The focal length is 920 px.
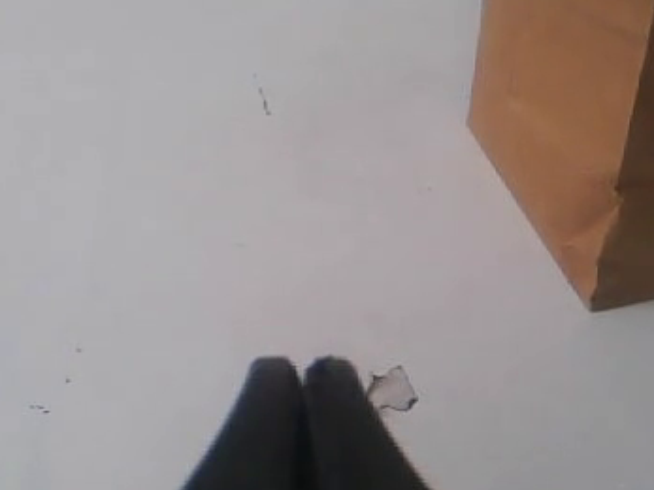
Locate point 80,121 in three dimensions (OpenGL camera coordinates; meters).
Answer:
(-0.144, 0.072, -0.531)

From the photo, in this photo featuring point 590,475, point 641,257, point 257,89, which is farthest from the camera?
point 257,89

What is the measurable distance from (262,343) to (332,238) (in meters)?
0.073

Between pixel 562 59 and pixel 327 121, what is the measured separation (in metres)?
0.181

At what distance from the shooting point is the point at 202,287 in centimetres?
43.6

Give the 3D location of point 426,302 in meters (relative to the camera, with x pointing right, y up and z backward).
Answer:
(0.045, -0.026, -0.428)

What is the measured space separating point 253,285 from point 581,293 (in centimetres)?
14.9

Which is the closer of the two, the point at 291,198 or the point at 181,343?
the point at 181,343

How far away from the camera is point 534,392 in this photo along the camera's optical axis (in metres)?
0.392

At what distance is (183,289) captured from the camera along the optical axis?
0.435m

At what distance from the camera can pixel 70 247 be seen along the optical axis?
456 millimetres

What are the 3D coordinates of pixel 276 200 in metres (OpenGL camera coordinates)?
(-0.026, 0.023, -0.479)

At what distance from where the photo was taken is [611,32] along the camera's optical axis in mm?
332

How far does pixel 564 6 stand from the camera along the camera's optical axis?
1.169ft

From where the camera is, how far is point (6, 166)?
503 mm

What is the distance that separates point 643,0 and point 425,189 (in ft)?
0.623

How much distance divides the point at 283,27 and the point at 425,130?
141 mm

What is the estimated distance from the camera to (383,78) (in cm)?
55.5

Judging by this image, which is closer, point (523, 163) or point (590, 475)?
point (590, 475)

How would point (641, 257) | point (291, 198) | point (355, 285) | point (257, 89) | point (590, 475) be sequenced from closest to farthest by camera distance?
1. point (590, 475)
2. point (641, 257)
3. point (355, 285)
4. point (291, 198)
5. point (257, 89)

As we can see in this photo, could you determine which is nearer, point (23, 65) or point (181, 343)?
point (181, 343)

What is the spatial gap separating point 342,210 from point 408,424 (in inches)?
5.13

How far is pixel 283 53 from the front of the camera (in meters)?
0.578
